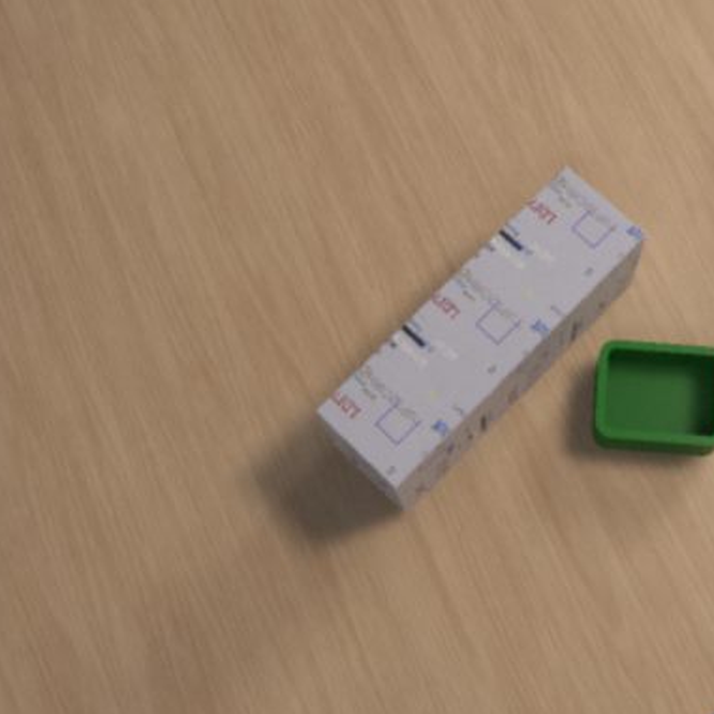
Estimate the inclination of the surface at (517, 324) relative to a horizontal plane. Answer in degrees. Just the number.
0
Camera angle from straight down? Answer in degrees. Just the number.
18
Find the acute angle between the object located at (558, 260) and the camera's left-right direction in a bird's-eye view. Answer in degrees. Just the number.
45
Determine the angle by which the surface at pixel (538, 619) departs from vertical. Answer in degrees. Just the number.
90
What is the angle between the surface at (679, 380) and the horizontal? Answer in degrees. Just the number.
0
